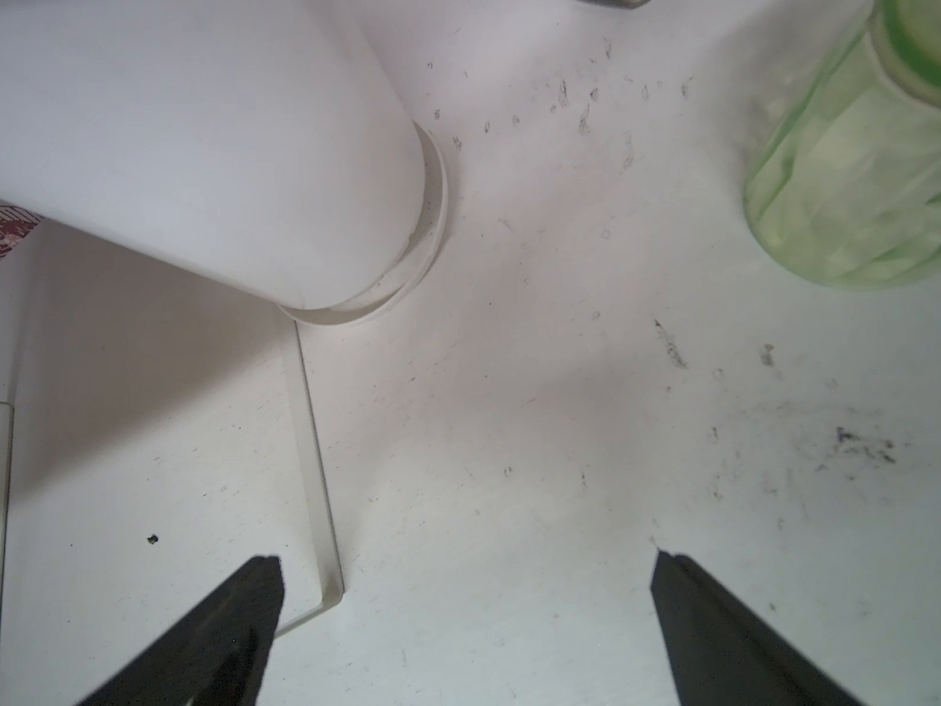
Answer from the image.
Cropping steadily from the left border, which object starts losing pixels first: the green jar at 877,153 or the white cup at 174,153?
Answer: the white cup
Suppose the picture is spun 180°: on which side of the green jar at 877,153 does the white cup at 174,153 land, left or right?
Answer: right
